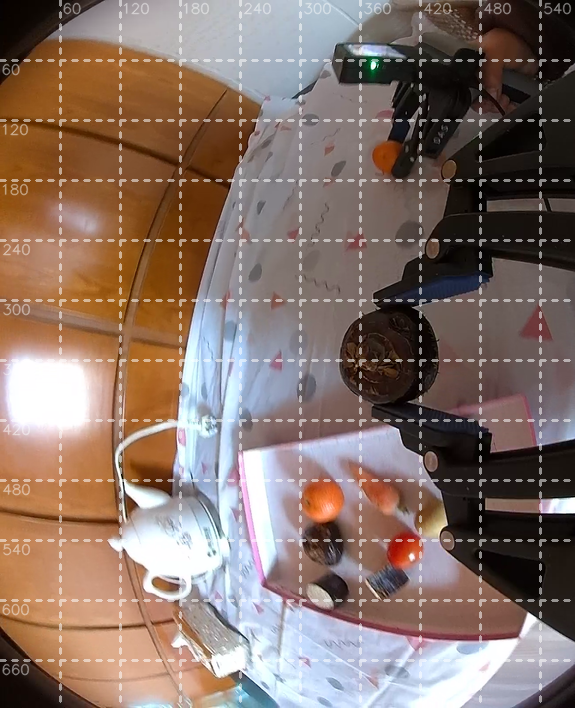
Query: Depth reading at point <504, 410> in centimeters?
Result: 14.5
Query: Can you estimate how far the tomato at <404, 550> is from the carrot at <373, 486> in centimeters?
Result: 5.9
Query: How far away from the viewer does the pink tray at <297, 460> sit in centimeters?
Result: 27.3
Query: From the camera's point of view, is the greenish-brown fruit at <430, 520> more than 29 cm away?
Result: no
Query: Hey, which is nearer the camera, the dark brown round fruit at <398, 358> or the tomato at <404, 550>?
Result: dark brown round fruit
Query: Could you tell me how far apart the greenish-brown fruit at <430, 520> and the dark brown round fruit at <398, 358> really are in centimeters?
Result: 13.0
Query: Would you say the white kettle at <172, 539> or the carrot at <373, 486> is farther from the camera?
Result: white kettle
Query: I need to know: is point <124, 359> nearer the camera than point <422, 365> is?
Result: no
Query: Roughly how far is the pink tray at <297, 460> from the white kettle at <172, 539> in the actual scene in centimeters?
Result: 26.6
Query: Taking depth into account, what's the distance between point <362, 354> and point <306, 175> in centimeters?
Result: 39.1
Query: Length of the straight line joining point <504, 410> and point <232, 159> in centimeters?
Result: 72.7
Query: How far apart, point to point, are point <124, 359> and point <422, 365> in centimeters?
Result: 49.5
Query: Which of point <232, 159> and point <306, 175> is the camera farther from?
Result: point <232, 159>
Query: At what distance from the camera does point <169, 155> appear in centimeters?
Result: 42.0
